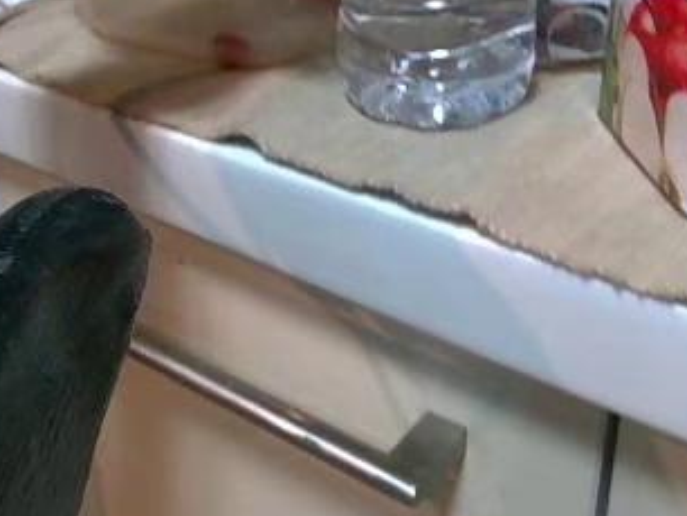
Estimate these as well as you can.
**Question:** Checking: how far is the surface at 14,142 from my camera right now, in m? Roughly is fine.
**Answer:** 0.34 m

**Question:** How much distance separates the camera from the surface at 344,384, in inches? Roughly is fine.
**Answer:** 12 in

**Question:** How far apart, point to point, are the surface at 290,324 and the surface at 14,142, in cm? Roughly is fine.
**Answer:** 13 cm

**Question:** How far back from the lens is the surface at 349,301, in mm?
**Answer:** 276 mm

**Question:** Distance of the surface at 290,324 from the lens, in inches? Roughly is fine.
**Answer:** 12 in

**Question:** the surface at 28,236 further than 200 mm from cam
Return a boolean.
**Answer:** false

